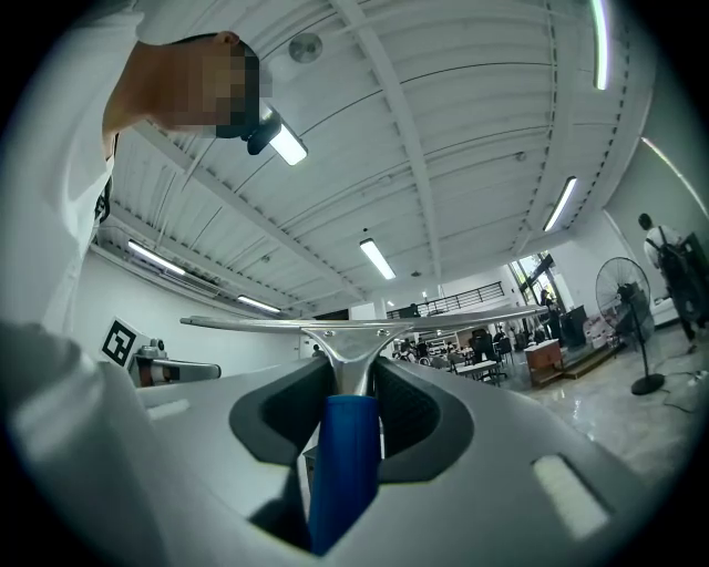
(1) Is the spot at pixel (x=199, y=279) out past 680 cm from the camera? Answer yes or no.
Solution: No
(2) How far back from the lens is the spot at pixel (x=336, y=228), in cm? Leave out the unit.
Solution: 230.3
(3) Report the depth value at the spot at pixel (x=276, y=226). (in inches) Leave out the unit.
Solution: 84.8
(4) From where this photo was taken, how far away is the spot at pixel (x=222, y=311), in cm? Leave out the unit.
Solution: 394.9
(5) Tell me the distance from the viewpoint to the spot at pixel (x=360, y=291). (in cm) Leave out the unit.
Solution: 419.8
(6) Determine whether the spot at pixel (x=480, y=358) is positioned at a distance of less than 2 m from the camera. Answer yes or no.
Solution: No
